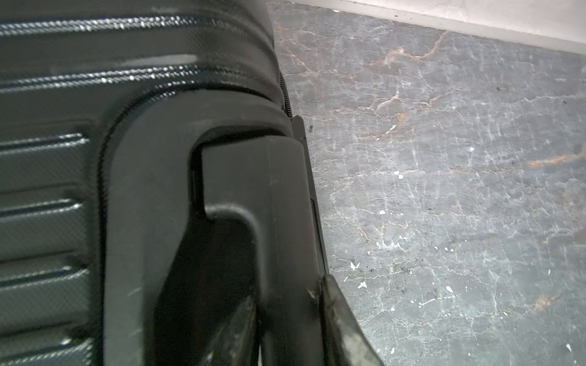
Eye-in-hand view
[request] I want the one farther from the camera, pixel [143, 65] or pixel [449, 330]. Reply in plain English.
[reply] That would be pixel [449, 330].
[request] Check if pixel [205, 339] is closer to camera than pixel [424, 55]. Return a boolean.
[reply] True
[request] Give the depth of pixel [82, 271] relative to the camera. Use mm. Reply in plain English.
[reply] The depth is 78 millimetres.
[request] How far is pixel [290, 27] from me, looking through this camera (mm)? Reply in plain English.
[reply] It's 297 millimetres away.
